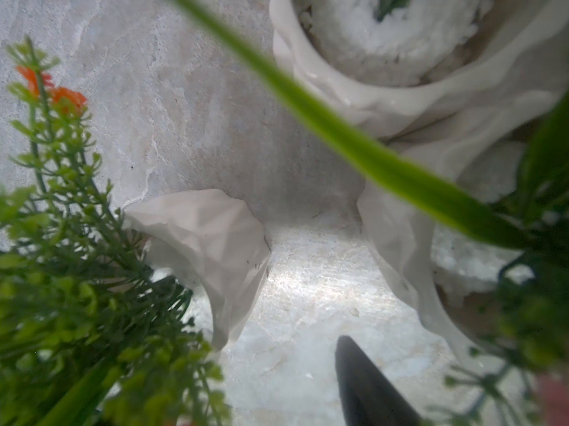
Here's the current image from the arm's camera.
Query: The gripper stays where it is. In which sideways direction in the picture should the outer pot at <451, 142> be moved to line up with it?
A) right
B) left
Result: B
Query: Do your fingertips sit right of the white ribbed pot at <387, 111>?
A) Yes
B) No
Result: B
